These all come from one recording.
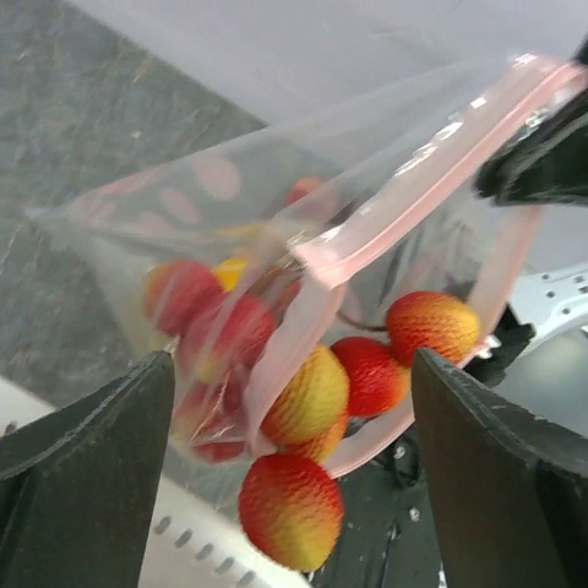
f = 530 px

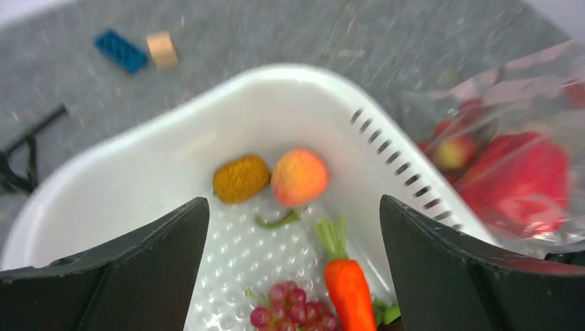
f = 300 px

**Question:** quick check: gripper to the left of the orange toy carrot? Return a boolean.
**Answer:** True

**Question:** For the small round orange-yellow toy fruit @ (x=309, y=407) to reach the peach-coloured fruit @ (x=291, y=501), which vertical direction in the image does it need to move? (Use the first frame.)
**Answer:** down

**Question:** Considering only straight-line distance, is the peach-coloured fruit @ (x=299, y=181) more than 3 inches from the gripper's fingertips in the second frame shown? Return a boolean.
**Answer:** True

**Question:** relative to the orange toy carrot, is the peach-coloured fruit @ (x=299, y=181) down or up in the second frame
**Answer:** up

